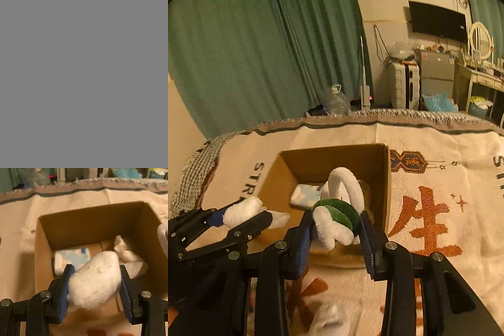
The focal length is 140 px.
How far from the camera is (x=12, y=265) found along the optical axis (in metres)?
0.291

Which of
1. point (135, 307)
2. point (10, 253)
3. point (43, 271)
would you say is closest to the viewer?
point (135, 307)

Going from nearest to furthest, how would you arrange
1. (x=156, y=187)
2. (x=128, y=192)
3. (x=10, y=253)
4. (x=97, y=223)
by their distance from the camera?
(x=97, y=223) < (x=10, y=253) < (x=128, y=192) < (x=156, y=187)

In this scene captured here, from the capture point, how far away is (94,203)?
38.9 cm

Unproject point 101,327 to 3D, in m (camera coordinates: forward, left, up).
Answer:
(0.226, -0.030, -0.143)

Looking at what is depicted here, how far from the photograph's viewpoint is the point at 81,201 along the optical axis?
0.397m

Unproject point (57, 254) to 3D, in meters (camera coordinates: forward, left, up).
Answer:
(0.284, 0.055, -0.005)

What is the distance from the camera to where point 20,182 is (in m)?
1.754

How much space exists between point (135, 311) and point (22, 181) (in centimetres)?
217.3

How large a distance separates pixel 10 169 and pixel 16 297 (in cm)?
200.4

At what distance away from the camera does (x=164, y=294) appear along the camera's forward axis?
0.221m

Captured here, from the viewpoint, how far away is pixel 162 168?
5.194 ft

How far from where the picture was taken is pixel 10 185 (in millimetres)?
1619

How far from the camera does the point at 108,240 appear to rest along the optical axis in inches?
12.76

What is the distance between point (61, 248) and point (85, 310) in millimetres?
148

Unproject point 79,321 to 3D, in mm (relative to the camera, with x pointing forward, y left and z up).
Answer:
(235, 10, -133)

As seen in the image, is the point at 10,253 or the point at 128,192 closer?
the point at 10,253

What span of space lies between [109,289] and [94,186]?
1.411 ft

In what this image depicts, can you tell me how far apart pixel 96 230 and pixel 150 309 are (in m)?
0.237

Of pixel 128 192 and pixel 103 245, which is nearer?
pixel 103 245

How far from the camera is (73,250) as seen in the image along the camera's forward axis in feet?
0.939

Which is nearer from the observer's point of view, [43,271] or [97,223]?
[43,271]

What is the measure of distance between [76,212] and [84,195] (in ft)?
0.681
